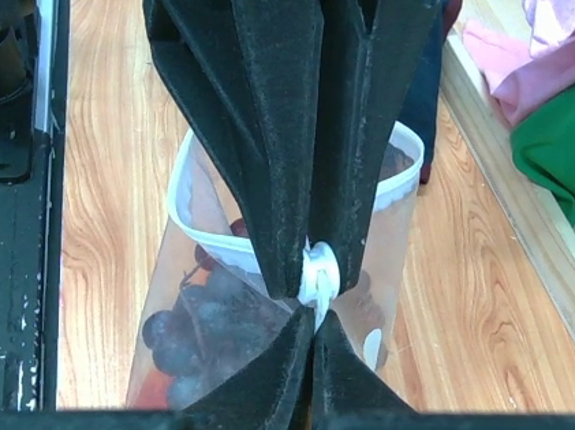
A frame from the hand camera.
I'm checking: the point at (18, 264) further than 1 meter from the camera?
No.
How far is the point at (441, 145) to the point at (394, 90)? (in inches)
I'd say 18.2 inches.
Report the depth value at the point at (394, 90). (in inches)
Maybe 4.6 inches.
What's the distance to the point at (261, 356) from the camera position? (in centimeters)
Around 10.4 centimeters.
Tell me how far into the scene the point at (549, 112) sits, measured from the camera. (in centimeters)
Maybe 40.9 centimeters.
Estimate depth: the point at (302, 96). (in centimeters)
That's 11.1 centimeters.
